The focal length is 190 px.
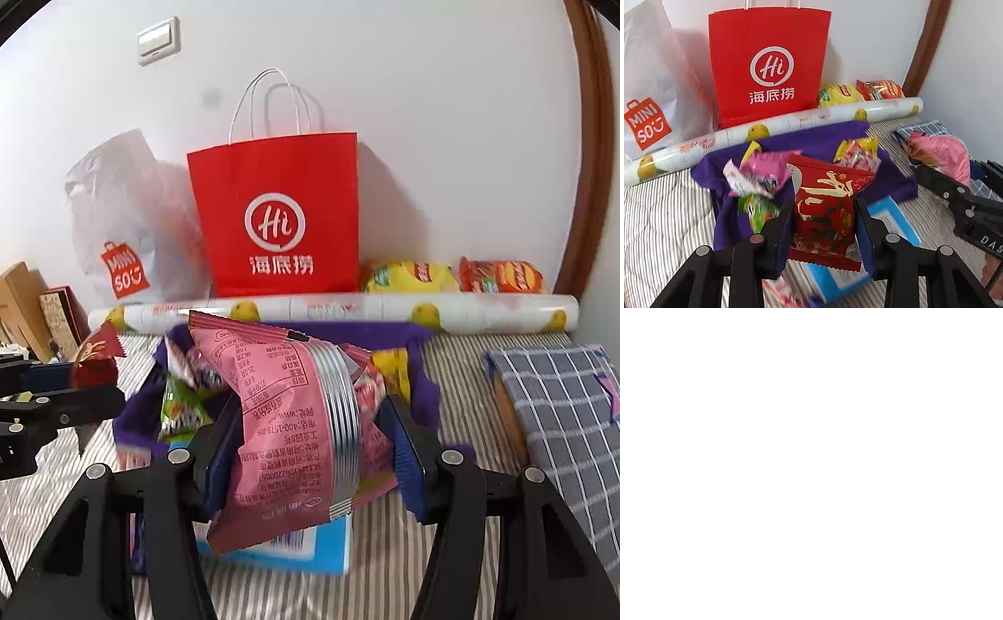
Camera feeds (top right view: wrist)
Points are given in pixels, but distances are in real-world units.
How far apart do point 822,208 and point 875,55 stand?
1.936ft

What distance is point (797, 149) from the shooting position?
0.377 metres

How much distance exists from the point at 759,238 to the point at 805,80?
35.1cm

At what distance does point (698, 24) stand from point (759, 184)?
36.4cm

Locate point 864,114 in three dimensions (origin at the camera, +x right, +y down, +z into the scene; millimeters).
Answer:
(125, -98, 437)

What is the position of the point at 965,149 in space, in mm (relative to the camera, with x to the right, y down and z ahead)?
(132, -5, 121)

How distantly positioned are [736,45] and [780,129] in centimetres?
18.3

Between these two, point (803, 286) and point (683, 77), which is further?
point (683, 77)

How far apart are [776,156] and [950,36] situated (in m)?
0.718

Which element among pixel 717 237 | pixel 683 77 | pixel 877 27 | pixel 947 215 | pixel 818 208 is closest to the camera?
pixel 818 208

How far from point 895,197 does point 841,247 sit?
8.96 inches

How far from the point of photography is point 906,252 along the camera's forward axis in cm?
6.0

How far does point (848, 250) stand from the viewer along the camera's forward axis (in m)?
0.098

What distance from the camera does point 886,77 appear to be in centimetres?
61.9

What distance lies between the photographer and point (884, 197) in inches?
12.32

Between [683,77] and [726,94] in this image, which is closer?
[683,77]

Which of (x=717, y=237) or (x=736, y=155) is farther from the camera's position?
(x=736, y=155)

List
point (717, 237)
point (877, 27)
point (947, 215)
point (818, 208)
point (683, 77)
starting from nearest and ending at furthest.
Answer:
point (818, 208) → point (717, 237) → point (683, 77) → point (947, 215) → point (877, 27)

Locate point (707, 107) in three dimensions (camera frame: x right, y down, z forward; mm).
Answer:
(-226, -99, 339)

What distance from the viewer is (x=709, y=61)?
338 millimetres

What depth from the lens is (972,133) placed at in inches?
18.82

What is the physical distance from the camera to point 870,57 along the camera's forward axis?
525 mm

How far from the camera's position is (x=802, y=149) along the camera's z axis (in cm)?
38.0
